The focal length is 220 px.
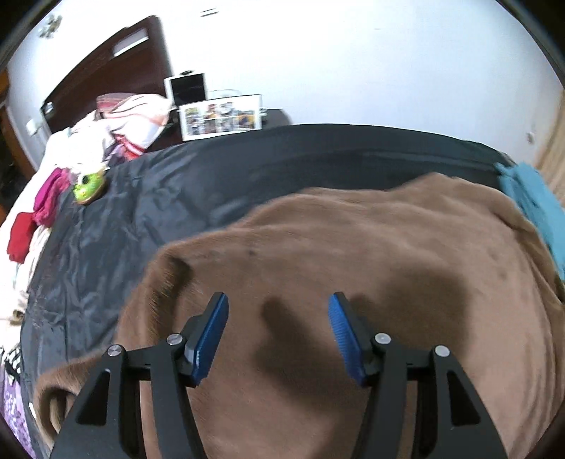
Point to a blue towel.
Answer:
(533, 201)

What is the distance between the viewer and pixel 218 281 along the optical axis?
0.156 m

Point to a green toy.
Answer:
(88, 185)

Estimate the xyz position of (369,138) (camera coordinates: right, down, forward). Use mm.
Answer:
(143, -160, 294)

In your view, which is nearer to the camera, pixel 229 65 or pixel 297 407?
pixel 297 407

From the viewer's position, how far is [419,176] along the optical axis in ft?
0.790

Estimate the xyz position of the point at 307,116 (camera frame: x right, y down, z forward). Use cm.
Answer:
(12.3, -53.0, 81.8)

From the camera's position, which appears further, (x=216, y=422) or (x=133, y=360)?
(x=216, y=422)

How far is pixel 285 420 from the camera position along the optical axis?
0.357 feet

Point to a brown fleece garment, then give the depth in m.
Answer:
(370, 269), 0.155 m

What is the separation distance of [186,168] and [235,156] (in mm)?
71

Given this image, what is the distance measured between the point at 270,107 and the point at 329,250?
0.878 metres

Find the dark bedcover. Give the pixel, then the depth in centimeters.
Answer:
(148, 212), 23.4 centimeters

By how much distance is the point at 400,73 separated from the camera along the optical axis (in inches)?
21.55

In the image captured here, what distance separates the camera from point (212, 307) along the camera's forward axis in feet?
0.317

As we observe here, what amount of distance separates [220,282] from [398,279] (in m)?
0.137

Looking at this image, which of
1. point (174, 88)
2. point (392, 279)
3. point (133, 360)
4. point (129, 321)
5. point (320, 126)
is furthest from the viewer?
point (174, 88)

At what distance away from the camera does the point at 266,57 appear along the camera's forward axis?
627mm

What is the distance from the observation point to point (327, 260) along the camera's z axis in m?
0.160

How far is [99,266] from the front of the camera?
19.0 cm

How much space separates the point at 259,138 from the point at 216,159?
7.4cm
